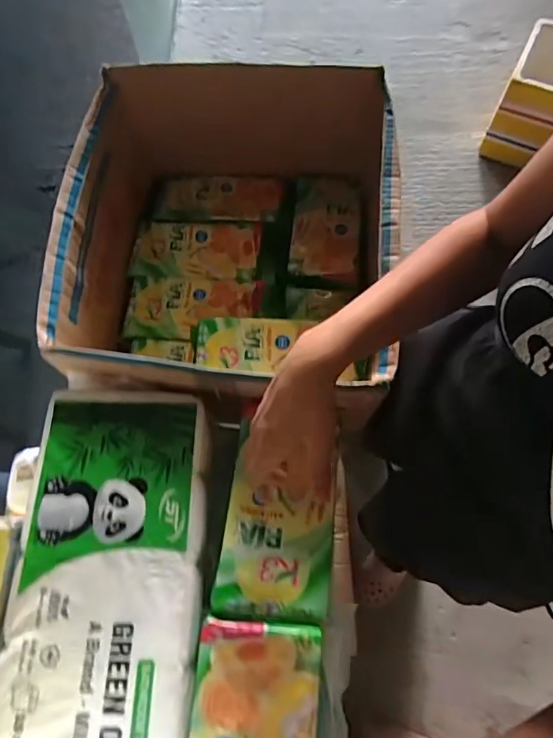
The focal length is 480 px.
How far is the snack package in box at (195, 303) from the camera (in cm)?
71.5
